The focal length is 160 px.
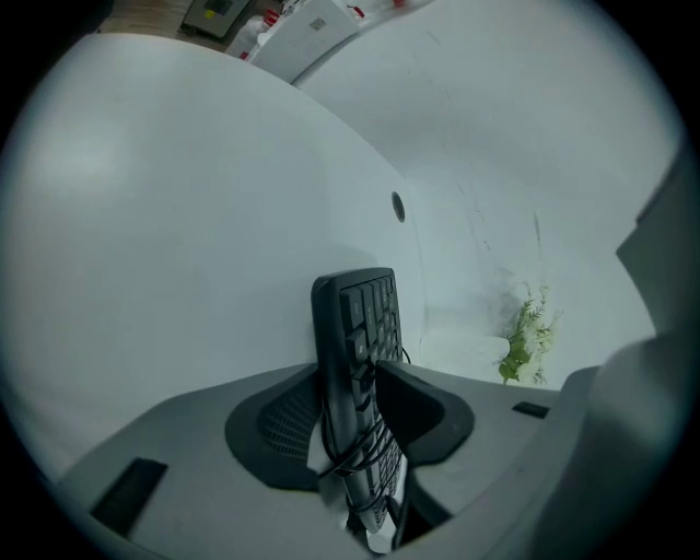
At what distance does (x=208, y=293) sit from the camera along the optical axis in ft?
0.26

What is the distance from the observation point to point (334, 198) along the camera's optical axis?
0.18 m

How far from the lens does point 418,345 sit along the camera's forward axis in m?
0.38

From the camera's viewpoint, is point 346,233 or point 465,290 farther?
point 465,290

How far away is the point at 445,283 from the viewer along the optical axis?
40.9cm

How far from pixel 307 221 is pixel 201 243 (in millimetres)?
90

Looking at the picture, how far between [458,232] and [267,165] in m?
0.44

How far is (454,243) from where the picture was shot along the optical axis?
1.255 ft

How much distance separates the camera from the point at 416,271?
0.39 metres

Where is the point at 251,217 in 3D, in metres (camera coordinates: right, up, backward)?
(-0.071, 0.045, -0.103)

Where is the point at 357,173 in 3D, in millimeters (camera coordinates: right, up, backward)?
(10, 161, -222)

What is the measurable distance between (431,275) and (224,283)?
454 millimetres

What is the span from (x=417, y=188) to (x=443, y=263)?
221 millimetres

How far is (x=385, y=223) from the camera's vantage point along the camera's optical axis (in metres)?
0.28

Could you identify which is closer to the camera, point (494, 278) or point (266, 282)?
point (266, 282)

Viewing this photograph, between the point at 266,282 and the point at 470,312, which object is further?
the point at 470,312

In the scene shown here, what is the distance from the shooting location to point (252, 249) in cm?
10.3
